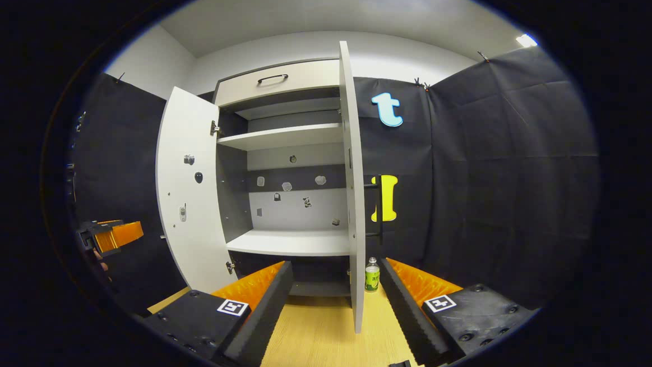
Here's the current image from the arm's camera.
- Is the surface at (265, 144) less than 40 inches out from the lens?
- Yes
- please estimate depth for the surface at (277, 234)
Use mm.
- Around 566 millimeters
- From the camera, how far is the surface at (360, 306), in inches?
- Around 9.2 inches
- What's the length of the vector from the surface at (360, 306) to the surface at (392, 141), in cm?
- Around 65.3 centimeters
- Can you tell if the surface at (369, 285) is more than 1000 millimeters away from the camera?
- No
